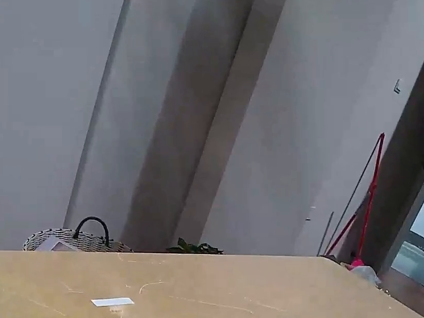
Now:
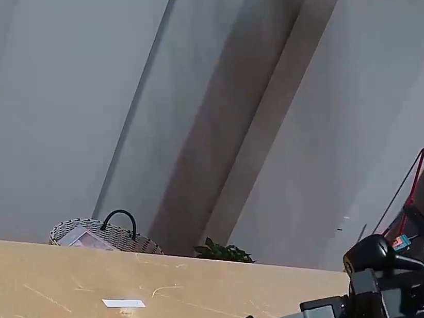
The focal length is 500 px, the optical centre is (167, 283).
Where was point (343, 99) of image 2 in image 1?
[301, 92]
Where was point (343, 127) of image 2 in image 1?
[303, 119]
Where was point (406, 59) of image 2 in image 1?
[359, 47]
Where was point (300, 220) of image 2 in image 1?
[269, 213]
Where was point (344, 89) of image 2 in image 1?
[302, 81]
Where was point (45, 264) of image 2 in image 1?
[30, 270]
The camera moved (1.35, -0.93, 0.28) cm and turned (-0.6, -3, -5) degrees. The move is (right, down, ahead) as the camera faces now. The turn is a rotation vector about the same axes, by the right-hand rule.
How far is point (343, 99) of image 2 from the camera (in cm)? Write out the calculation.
Match in image 1: (301, 92)
Lens distortion: too large to triangulate
Estimated depth ~ 238.1 cm
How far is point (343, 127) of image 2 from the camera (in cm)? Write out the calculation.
Match in image 1: (303, 119)
Lens distortion: small
With the camera's turn undone = (303, 119) rotated by (0.6, 3, 5) degrees = (346, 124)
Shift in x = 346 - 343 = 3 px, too small to triangulate
Estimated depth ~ 249.9 cm
